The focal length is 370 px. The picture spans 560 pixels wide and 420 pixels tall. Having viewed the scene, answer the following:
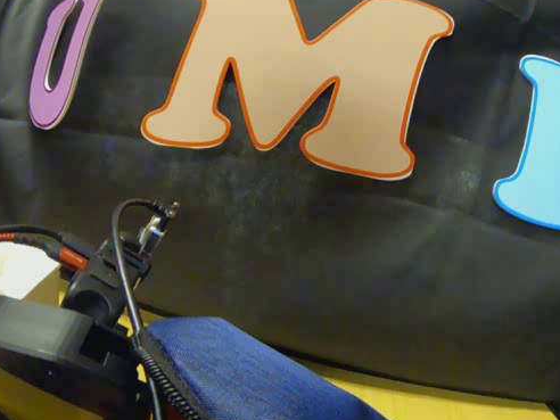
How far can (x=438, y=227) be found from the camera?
44.2 cm

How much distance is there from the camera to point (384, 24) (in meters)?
0.41

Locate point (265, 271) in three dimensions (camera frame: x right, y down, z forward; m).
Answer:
(-0.021, 0.096, 0.501)

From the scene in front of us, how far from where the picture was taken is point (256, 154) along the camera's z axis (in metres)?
0.47

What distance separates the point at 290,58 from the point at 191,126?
0.16 m

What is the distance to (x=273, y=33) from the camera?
431mm

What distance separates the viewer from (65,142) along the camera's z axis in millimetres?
524

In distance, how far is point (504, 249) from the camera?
0.42 m

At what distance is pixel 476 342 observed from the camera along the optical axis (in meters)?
0.44

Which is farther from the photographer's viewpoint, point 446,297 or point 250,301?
point 250,301

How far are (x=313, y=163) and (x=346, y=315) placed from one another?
0.24 meters

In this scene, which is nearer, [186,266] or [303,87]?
[303,87]

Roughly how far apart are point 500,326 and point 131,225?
1.916 feet

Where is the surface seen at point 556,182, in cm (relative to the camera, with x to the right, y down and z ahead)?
(37.8, -6.5, 40.5)

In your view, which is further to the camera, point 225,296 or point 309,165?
point 225,296

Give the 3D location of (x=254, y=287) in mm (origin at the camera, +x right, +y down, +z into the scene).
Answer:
(-39, 123, 510)

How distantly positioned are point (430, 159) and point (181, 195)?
33.9 centimetres

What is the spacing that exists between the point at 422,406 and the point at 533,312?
237mm

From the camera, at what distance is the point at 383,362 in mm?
484

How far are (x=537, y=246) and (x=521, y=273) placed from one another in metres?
0.05

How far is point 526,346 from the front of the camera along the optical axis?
0.42 meters
